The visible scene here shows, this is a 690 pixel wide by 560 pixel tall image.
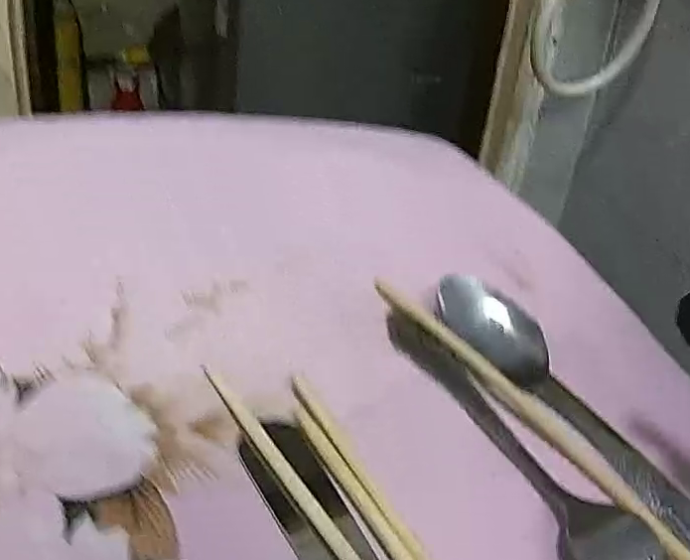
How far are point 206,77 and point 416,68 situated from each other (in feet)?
1.468

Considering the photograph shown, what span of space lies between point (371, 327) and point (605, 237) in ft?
2.592

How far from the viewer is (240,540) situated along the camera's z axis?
15.1 cm

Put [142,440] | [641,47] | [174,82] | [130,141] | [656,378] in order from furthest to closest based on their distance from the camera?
[174,82], [641,47], [130,141], [656,378], [142,440]

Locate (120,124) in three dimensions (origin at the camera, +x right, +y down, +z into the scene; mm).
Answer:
(-144, -110, 380)

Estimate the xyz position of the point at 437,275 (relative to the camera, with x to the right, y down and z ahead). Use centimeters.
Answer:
(4.1, -0.3, 27.2)

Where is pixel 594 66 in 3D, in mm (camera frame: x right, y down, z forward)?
(383, -354, 862)

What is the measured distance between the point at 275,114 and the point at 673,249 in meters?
0.750

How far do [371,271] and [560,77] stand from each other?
0.755 metres

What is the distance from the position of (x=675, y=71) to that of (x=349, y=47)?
615 millimetres

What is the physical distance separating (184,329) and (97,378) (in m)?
0.039

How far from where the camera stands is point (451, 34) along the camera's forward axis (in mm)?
1203

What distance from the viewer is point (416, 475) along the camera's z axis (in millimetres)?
175

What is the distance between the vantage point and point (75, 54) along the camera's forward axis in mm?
1506

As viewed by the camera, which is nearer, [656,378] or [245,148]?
[656,378]

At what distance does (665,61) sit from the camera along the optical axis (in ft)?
2.440

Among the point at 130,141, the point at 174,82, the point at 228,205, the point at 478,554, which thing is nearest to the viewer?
the point at 478,554

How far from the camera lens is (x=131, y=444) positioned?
6.70 inches

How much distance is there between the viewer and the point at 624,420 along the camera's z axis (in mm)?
206

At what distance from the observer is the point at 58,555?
0.133 metres

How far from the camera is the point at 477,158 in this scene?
99.3 cm

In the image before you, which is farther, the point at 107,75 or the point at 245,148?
the point at 107,75

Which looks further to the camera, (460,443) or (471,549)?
(460,443)
